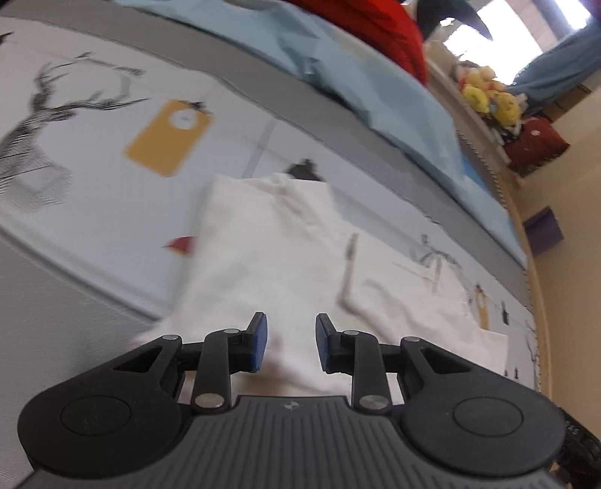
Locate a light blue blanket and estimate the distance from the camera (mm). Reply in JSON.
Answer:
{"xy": [357, 67], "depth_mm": 470}

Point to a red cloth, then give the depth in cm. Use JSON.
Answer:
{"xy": [379, 29], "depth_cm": 42.3}

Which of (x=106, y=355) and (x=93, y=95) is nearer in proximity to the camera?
(x=106, y=355)

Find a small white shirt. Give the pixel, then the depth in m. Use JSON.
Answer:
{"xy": [285, 259], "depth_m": 0.273}

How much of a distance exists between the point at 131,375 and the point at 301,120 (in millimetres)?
417

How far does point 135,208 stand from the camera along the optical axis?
0.213 metres

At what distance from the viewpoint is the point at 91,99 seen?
8.71 inches

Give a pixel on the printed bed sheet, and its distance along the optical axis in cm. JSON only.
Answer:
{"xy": [94, 158], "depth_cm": 20.5}

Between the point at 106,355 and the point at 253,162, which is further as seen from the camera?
the point at 253,162

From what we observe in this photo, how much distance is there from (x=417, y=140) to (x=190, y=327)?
568 mm

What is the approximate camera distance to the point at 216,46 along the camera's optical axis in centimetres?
38.6

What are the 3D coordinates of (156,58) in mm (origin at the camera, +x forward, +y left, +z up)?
(299, 200, 282)

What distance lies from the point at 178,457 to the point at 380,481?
3.9 centimetres

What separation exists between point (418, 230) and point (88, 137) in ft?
1.592

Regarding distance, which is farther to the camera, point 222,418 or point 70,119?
point 70,119

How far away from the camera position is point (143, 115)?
25.2cm

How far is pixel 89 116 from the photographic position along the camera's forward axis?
21.4 centimetres

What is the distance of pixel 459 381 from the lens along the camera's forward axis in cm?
6.2

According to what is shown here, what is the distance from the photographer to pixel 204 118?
29.8cm

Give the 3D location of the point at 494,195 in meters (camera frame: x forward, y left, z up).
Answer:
(0.943, -0.846, 0.240)

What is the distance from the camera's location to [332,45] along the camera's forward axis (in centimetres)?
44.4
